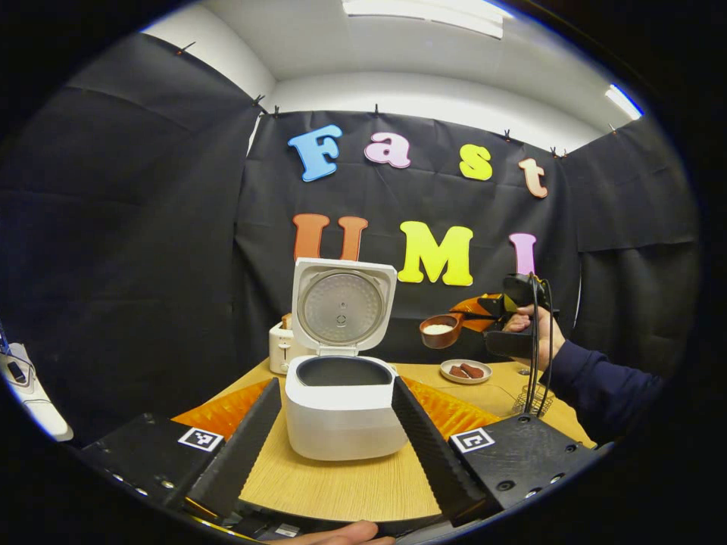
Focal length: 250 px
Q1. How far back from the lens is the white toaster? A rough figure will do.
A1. 62 centimeters

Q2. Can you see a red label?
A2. no

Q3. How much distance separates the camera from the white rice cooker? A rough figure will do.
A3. 27 centimeters

